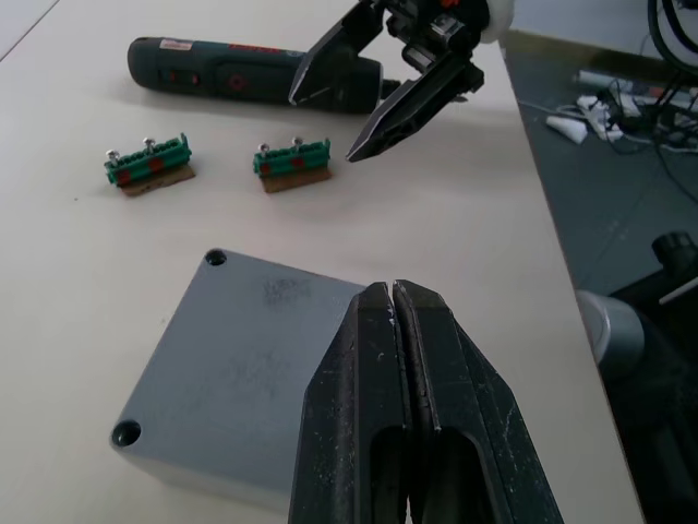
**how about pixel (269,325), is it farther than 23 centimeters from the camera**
No.

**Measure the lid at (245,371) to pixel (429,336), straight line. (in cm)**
8.4 centimeters.

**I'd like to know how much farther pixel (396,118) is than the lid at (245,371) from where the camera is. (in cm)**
9.5 centimeters.

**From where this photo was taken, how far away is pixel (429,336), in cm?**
7.0 centimeters.

